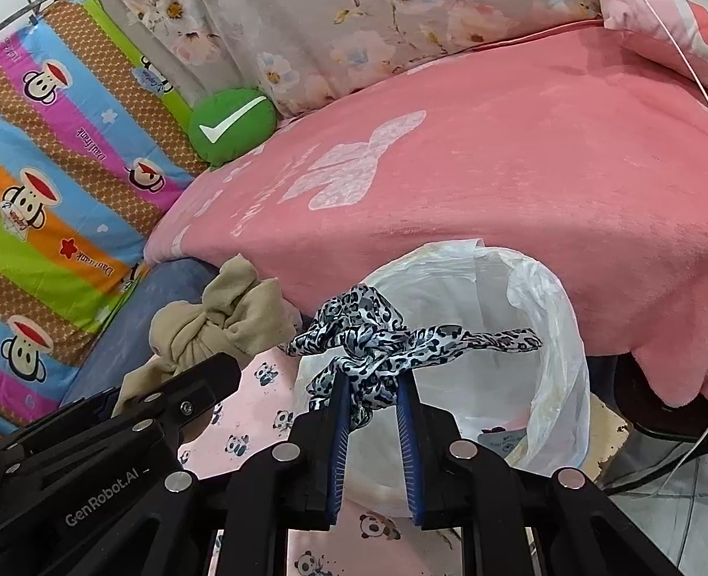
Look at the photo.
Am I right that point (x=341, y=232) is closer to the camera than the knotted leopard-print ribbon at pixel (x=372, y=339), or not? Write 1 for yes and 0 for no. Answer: 0
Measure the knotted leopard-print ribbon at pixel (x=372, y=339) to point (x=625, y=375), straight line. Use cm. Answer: roughly 48.9 cm
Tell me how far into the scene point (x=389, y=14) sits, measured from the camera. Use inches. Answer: Close to 28.5 in.
